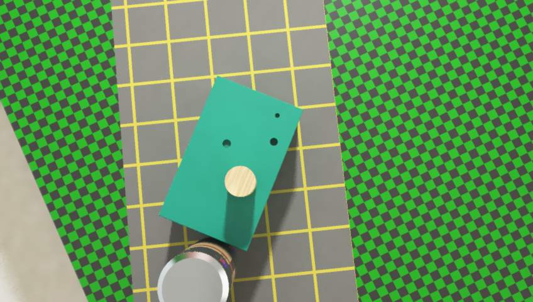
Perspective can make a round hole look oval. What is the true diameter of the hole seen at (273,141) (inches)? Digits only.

0.3

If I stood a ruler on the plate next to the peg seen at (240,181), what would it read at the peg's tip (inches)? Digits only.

1.6

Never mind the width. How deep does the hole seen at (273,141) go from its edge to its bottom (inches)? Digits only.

0.3

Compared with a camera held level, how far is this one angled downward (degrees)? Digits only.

85

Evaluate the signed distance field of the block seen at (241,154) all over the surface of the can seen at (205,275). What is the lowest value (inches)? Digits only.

0.2

